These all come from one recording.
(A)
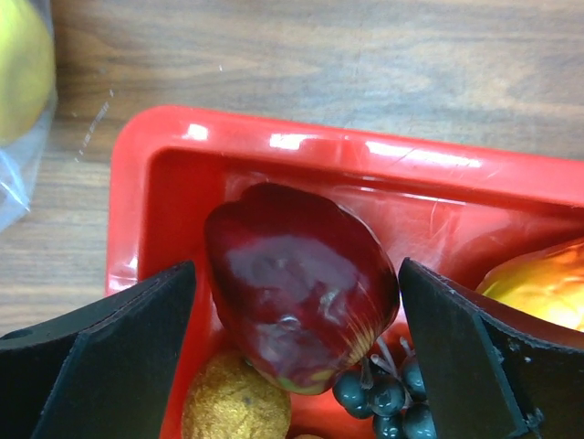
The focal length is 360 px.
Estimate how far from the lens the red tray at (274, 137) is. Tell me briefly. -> The camera is 4.5 inches from the red tray at (274, 137).
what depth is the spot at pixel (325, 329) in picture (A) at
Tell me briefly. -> The depth is 4.8 inches.
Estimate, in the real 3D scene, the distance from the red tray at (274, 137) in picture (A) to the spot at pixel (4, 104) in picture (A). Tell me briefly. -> It's about 4.7 inches.
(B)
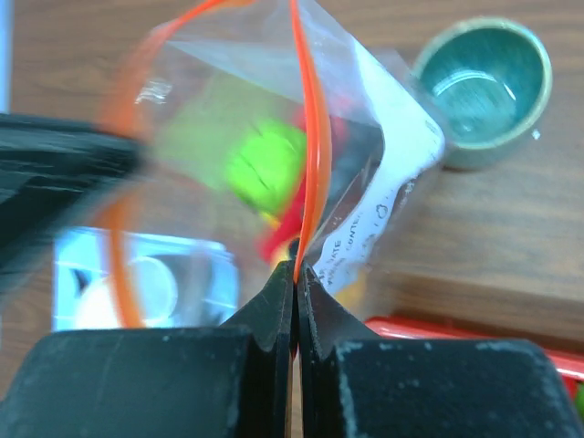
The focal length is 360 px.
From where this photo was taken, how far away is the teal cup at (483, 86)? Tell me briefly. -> The depth is 12.6 inches.
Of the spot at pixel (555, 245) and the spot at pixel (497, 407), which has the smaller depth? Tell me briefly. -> The spot at pixel (497, 407) is nearer.
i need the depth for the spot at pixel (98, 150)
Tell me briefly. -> Maybe 4.6 inches.
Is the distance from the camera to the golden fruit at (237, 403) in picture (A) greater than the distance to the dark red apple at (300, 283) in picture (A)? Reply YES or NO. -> YES.
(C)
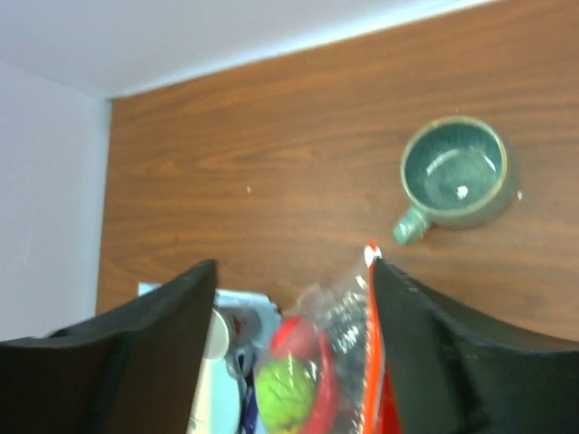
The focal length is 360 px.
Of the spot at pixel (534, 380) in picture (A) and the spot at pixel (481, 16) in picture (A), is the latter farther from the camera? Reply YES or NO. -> YES.
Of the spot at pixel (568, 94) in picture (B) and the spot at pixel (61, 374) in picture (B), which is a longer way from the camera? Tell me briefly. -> The more distant is the spot at pixel (568, 94) in picture (B).
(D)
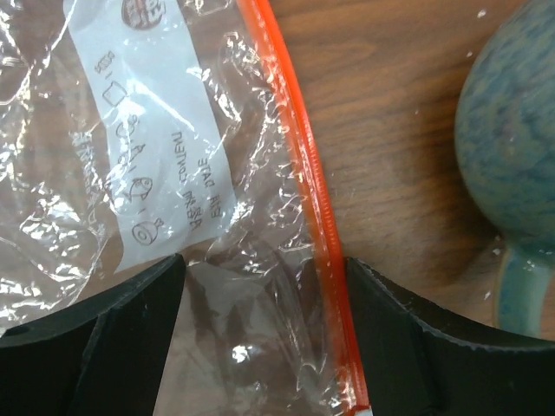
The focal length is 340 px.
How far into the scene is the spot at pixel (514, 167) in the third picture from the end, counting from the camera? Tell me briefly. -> 12.7 inches, roughly.
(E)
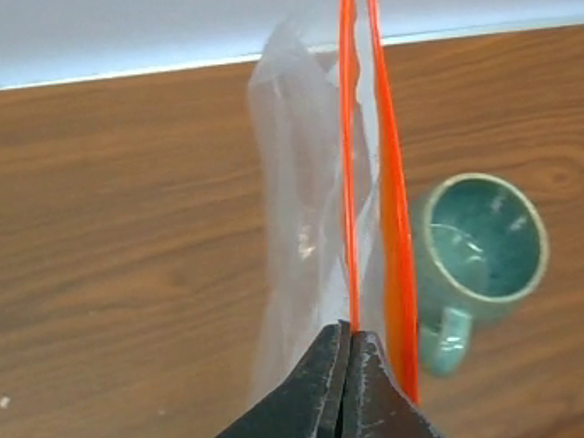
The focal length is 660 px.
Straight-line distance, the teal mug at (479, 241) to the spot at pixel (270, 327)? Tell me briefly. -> About 7.0 inches, straight-line.
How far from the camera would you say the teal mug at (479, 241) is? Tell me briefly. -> Close to 19.8 inches.
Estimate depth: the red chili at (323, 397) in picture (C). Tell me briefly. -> Roughly 14.1 inches from the viewpoint.
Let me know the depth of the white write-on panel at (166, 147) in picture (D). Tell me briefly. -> That's 6.1 inches.
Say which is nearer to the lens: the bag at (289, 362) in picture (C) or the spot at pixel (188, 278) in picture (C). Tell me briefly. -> The spot at pixel (188, 278) in picture (C) is closer to the camera.
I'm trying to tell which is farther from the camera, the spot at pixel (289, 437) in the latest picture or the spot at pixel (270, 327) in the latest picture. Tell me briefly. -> The spot at pixel (270, 327) in the latest picture is the more distant one.
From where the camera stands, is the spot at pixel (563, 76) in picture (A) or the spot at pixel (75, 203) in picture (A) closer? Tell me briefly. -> Going with the spot at pixel (563, 76) in picture (A).
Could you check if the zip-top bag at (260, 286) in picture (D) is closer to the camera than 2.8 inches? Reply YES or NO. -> NO.
